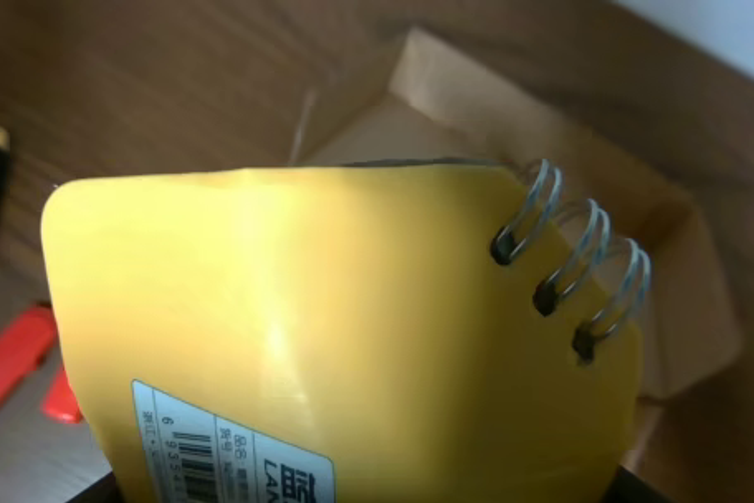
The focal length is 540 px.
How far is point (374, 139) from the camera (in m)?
0.335
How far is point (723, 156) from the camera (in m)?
0.358
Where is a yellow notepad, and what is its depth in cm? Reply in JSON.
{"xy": [359, 424], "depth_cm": 6.2}
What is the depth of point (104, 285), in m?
0.068
